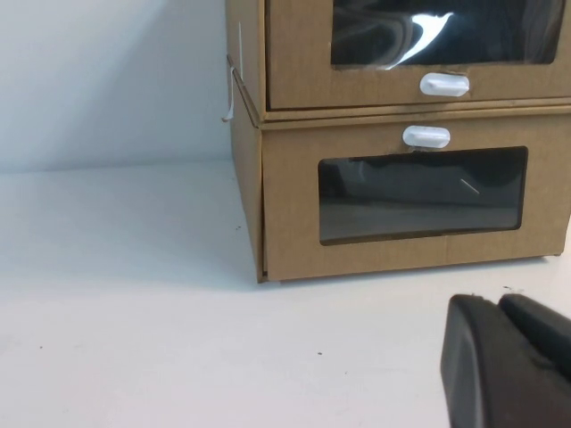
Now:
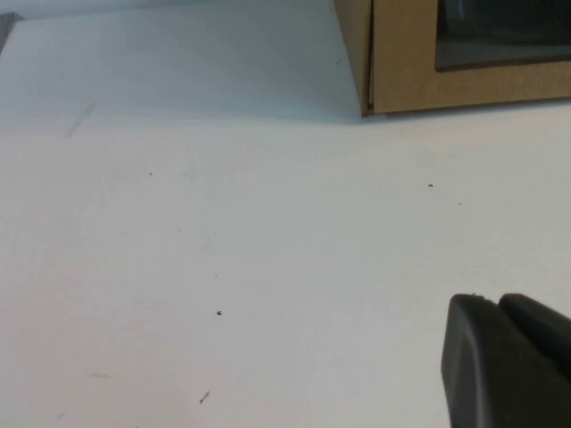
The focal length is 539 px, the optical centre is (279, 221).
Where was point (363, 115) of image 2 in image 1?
[259, 281]
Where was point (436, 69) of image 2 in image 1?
[321, 243]
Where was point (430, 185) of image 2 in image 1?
[319, 354]
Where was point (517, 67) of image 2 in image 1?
[390, 242]
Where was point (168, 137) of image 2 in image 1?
[64, 305]
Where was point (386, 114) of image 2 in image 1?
[280, 281]
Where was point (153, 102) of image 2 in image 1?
[52, 267]
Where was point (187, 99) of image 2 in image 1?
[89, 264]
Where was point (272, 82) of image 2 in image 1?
[175, 247]
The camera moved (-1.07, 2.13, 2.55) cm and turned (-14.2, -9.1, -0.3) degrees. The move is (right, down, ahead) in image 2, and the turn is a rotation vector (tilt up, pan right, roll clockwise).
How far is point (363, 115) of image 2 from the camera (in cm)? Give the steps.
Match in image 1: (259, 281)
Lens distortion: small
With the camera's turn undone = (259, 281) rotated by (14.2, 9.1, 0.3) degrees = (346, 146)
Shift in y = 146 - 115 = 31 px
Pixels from centre = 146 - 221 = -75 px
Depth = (focal length * move down - pixels from centre * move ahead) / shift = (539 * 2.13 - (-75) * 2.55) / 31 = (1148.07 - (-191.25)) / 31 = 1339.32 / 31 = 43.2 cm
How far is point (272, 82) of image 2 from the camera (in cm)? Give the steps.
Match in image 1: (175, 247)
Lens distortion: small
With the camera's turn undone = (175, 247) rotated by (14.2, 9.1, 0.3) degrees = (261, 112)
Shift in y = 112 - 82 = 30 px
Pixels from centre = 112 - 221 = -109 px
Depth = (focal length * move down - pixels from centre * move ahead) / shift = (539 * 2.13 - (-109) * 2.55) / 30 = (1148.07 - (-277.95)) / 30 = 1426.02 / 30 = 47.5 cm
